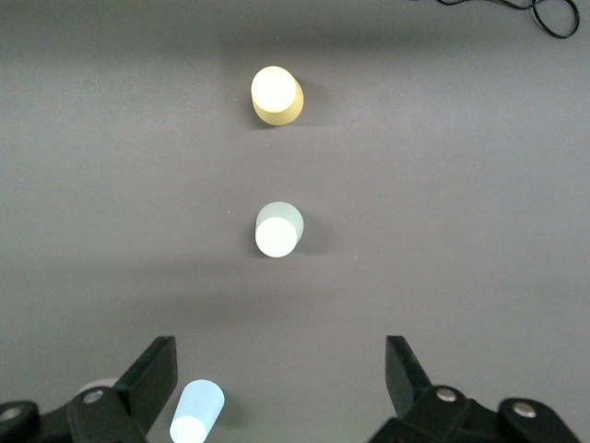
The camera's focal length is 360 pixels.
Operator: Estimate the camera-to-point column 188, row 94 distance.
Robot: About 53.5 cm.
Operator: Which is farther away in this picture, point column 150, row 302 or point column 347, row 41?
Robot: Point column 150, row 302.
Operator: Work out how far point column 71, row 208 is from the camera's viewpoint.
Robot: About 57.0 cm.
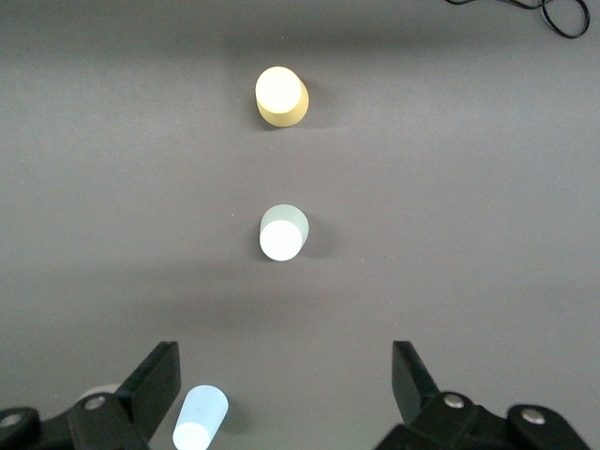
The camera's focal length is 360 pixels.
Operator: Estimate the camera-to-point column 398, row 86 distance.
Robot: About 52.8 cm.
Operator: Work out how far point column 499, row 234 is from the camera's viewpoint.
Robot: About 56.7 cm.
